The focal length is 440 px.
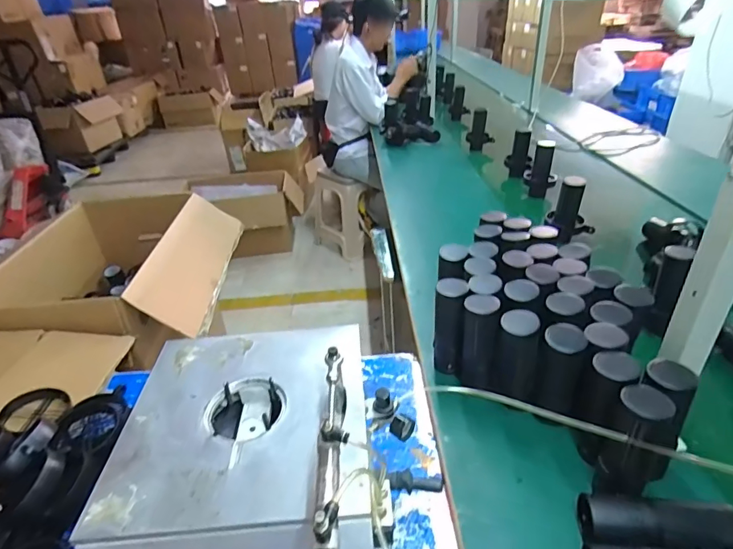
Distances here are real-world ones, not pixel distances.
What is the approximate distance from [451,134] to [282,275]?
121.5cm

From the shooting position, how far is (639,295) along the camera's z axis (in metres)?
0.674

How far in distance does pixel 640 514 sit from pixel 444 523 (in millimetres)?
231

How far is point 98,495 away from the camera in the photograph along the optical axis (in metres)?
0.477

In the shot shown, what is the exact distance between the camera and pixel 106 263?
1521mm

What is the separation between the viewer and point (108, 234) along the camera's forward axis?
1503mm

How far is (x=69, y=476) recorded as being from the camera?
23.36 inches

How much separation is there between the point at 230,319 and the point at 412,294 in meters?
1.430

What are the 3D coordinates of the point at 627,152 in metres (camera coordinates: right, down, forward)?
(1.015, -0.476, 1.725)

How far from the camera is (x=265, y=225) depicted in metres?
2.531

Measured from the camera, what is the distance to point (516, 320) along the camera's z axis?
0.641 meters

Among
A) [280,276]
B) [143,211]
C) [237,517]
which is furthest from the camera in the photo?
[280,276]

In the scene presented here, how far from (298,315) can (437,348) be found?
1.478 m

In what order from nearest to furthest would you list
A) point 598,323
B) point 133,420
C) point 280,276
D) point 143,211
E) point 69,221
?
point 133,420 < point 598,323 < point 69,221 < point 143,211 < point 280,276

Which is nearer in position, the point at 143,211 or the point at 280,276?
the point at 143,211

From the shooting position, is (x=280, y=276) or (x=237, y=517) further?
(x=280, y=276)

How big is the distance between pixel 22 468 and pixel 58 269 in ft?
3.231

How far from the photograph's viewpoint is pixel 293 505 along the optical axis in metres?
0.463

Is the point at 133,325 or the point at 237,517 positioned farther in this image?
the point at 133,325

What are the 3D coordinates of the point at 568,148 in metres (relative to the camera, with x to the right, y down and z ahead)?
(0.825, -0.513, 1.809)

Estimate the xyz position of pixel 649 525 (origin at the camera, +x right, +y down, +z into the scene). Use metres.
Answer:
(0.314, 0.279, 0.491)

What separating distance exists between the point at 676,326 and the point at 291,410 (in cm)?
51.1

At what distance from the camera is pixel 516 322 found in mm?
639
